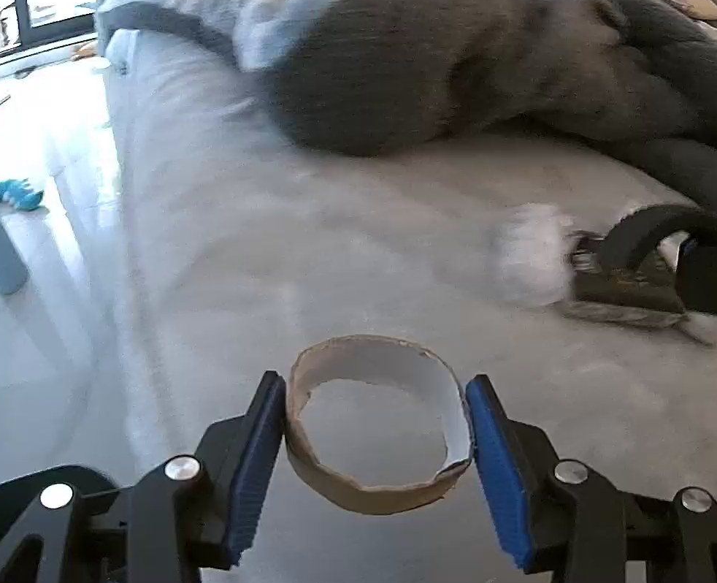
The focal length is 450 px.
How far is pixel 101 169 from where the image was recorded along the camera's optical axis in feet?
3.105

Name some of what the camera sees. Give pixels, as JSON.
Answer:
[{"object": "short brown cardboard tube ring", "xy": [376, 428]}]

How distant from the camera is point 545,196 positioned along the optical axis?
0.978 ft

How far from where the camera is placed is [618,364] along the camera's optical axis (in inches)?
7.34

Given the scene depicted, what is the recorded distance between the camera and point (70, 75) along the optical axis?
133.6 centimetres

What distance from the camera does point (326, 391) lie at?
0.163 m

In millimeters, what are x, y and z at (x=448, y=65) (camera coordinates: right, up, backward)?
(52, 133, -236)

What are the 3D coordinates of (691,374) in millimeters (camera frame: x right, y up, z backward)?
(175, -46, -186)

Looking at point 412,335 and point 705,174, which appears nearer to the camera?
point 412,335

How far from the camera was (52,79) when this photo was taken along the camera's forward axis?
1.308 meters

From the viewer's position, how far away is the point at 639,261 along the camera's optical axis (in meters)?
0.096

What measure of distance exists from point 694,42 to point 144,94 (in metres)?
0.538

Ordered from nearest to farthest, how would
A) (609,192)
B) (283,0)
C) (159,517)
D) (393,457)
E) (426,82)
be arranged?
(159,517), (393,457), (426,82), (283,0), (609,192)

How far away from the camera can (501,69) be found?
10.36 inches

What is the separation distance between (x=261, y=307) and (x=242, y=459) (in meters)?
0.113

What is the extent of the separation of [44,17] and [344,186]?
223.0cm

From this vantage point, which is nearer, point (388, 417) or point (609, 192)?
point (388, 417)

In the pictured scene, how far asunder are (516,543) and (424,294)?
0.139 meters
